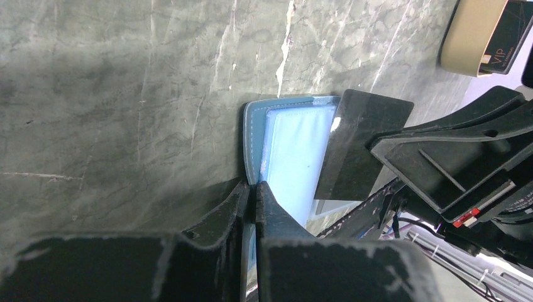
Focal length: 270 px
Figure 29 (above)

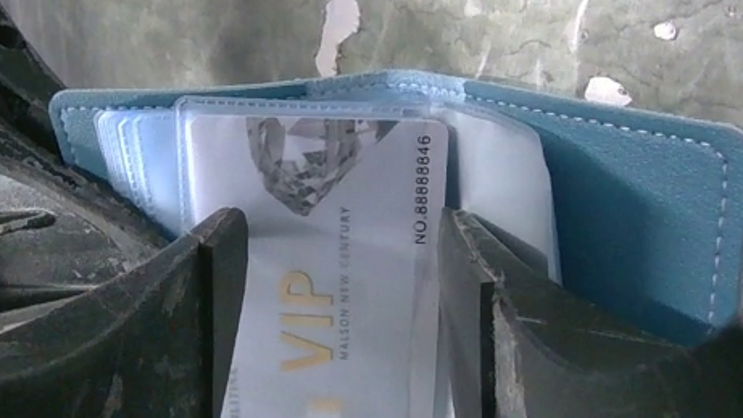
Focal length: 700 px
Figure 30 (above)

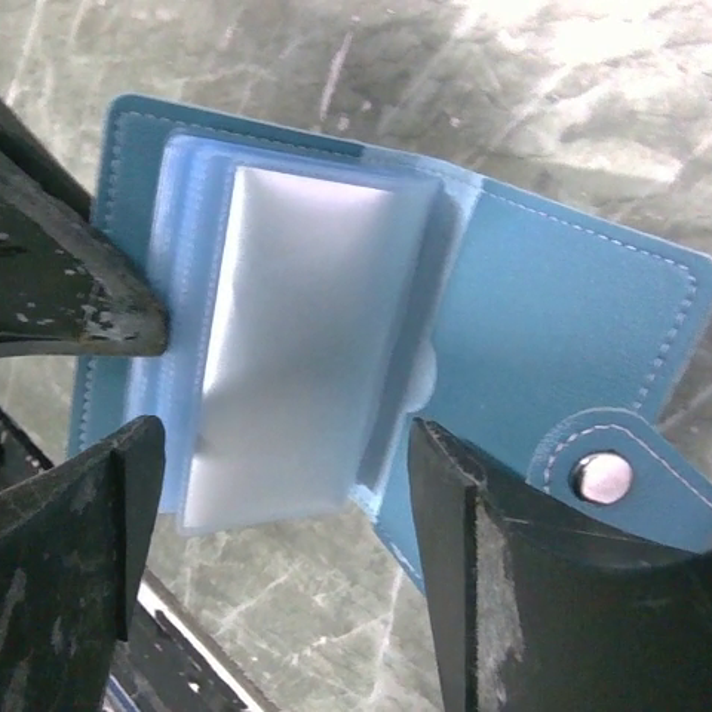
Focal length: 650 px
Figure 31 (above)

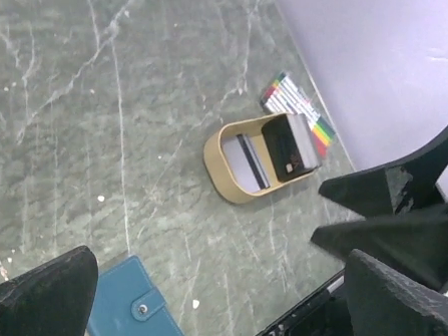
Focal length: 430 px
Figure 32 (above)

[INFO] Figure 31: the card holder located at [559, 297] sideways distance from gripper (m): right: 0.055
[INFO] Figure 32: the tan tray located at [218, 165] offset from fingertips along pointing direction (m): 0.305
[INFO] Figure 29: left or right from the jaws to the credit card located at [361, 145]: right
